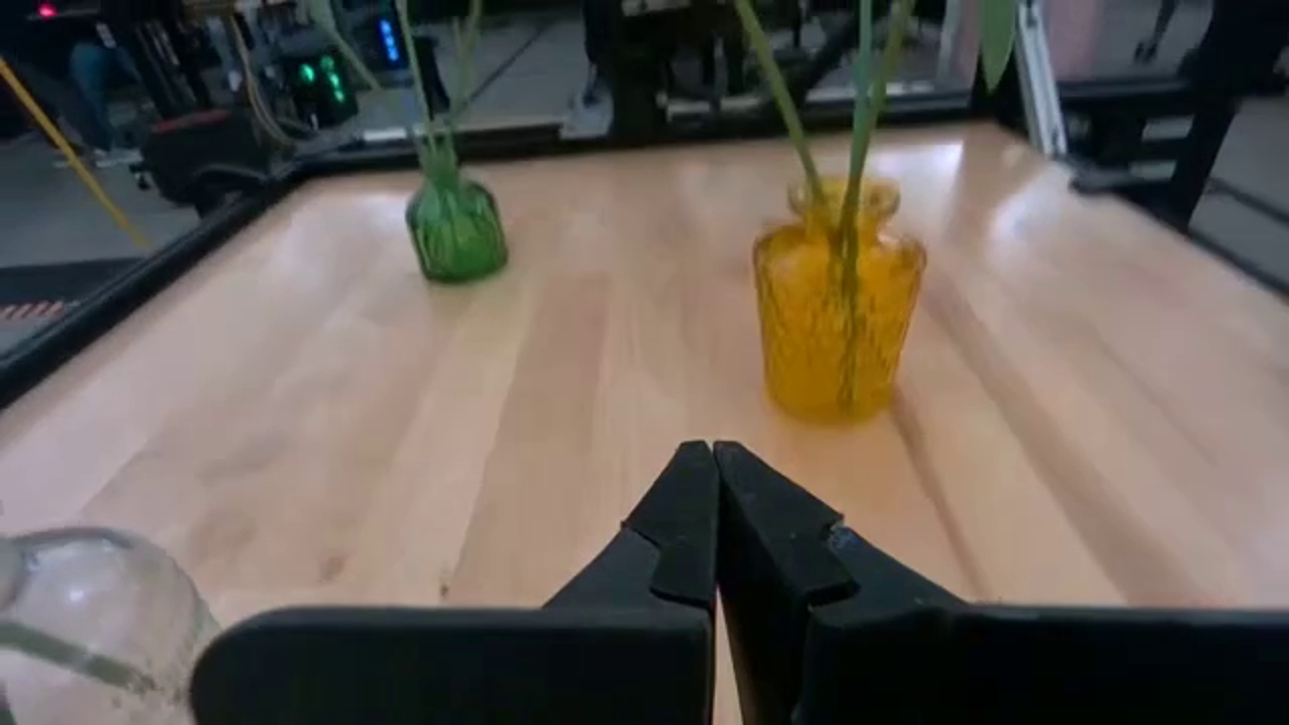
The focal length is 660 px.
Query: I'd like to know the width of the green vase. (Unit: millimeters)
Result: 61 mm.
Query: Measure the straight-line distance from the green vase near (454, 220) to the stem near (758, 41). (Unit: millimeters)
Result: 270 mm.
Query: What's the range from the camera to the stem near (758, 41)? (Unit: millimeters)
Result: 245 mm.
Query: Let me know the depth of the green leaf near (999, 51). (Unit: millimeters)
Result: 209 mm.
